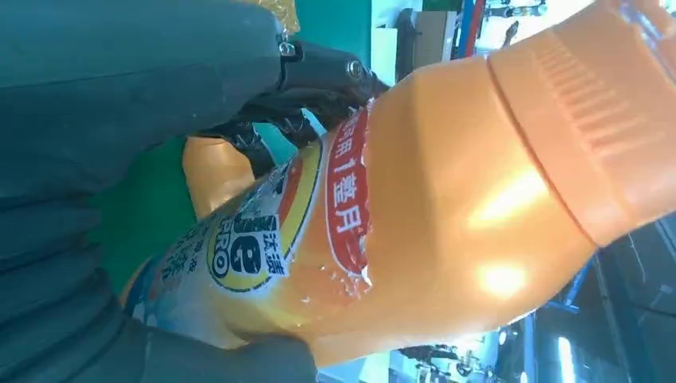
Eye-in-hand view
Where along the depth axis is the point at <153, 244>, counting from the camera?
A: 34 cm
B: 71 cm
A
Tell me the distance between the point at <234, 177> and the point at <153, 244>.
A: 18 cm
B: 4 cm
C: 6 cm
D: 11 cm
D
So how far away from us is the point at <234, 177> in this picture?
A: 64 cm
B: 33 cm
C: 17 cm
B
